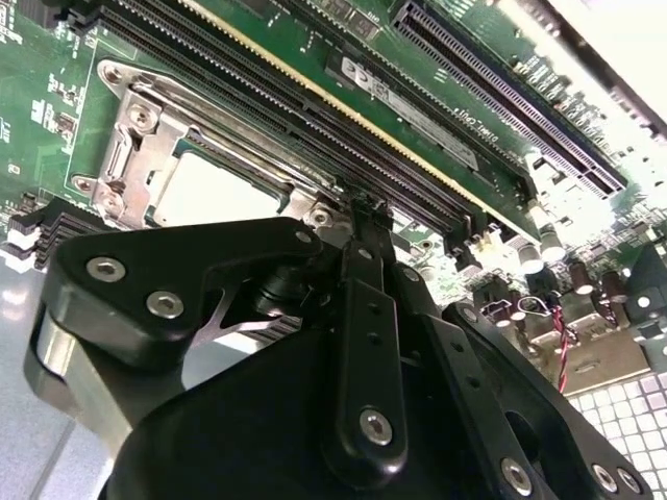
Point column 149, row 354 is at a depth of sixty-eight millimetres.
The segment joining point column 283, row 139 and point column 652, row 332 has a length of one hundred fifty-four millimetres.
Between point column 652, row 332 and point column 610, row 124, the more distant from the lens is point column 652, row 332.
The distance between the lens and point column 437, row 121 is one hundred twenty-one millimetres.
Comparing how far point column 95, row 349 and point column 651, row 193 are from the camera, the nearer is point column 95, row 349.
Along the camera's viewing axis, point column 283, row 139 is one hundred thirty-five millimetres out.
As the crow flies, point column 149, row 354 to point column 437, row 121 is ninety-eight millimetres.
